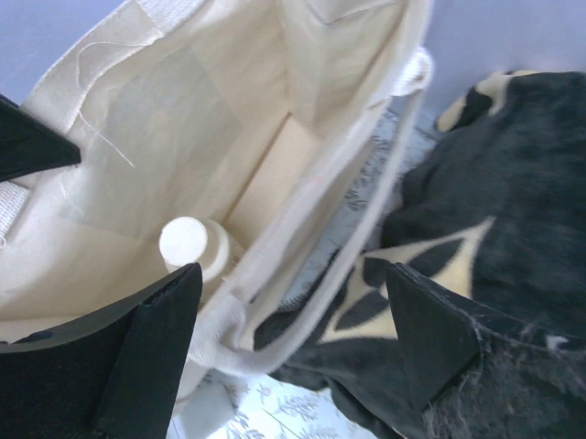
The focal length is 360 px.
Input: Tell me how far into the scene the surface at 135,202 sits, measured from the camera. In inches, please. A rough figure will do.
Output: 13
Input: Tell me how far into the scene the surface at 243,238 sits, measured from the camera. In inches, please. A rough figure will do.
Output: 19
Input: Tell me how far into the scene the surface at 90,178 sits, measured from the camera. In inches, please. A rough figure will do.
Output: 11
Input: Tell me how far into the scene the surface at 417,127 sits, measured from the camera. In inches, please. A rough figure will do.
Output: 20
